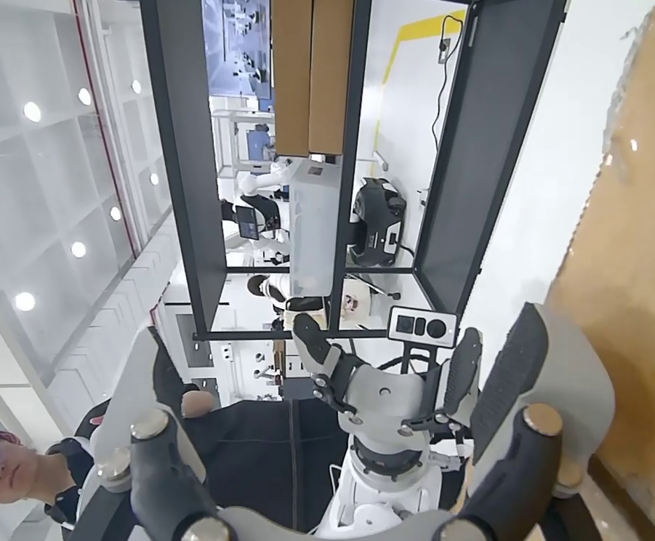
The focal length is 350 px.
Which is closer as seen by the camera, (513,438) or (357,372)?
(513,438)

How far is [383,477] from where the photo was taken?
0.28 m

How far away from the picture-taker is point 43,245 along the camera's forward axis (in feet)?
11.13

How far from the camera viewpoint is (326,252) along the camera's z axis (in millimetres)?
718

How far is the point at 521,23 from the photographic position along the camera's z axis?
63.4cm

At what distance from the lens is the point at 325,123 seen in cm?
58.5

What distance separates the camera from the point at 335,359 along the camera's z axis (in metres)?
0.26

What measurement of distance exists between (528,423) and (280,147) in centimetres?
62.0

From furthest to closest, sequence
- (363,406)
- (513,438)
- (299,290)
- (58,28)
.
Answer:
(58,28), (299,290), (363,406), (513,438)

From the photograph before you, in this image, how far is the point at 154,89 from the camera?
580 mm

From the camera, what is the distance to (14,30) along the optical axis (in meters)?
3.02

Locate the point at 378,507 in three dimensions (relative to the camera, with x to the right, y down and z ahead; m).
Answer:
(0.048, 0.226, 0.322)

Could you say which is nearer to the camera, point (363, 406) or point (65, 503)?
point (363, 406)

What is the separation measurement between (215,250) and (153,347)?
2.621 ft

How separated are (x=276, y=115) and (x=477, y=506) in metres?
0.63

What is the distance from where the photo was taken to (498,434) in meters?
0.07

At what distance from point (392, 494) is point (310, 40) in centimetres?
60.4

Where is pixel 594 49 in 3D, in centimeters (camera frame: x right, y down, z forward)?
(22.9, -19.2, 28.3)

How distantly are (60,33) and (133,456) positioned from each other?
16.160 feet

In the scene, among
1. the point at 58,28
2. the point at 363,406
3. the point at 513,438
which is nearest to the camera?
the point at 513,438

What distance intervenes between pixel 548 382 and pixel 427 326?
27.5cm

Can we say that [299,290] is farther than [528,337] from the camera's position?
Yes

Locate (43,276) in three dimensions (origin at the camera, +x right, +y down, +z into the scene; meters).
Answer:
(-2.620, 0.067, 3.369)
